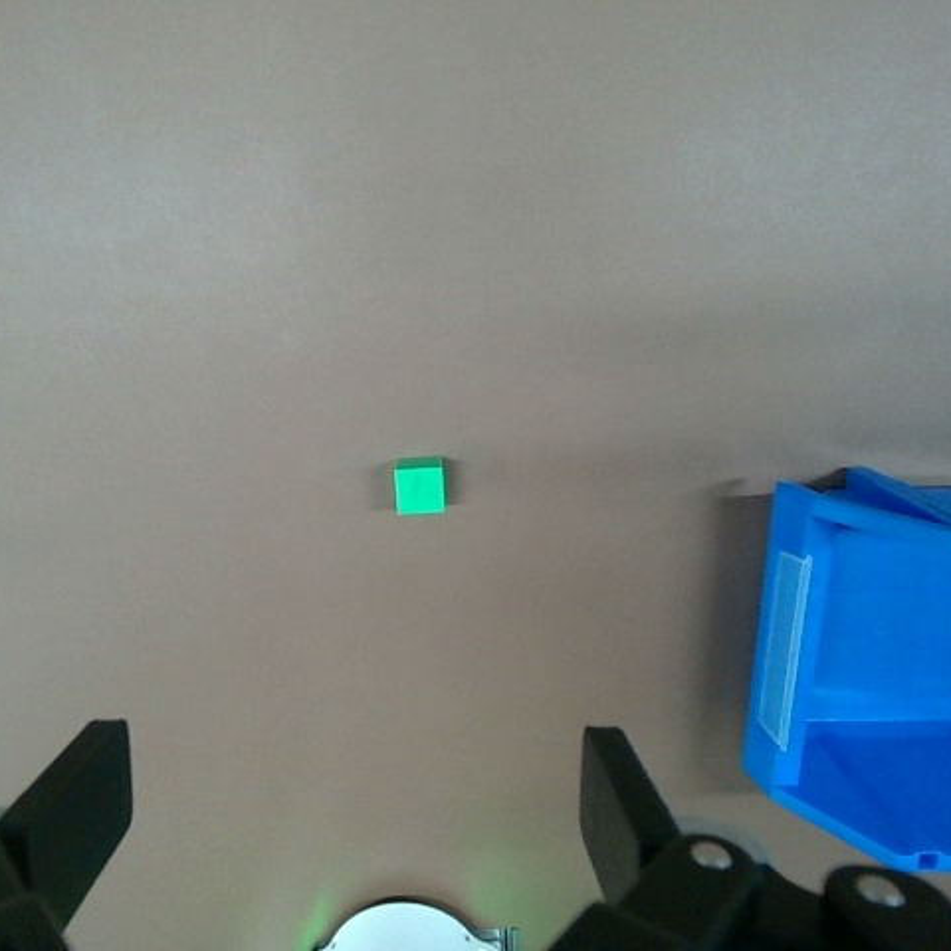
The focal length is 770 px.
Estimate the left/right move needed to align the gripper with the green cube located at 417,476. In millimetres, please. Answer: right: 16
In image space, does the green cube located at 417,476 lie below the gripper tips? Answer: no
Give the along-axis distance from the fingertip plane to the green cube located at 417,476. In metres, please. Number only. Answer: 0.41
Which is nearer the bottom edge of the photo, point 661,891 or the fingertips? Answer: point 661,891
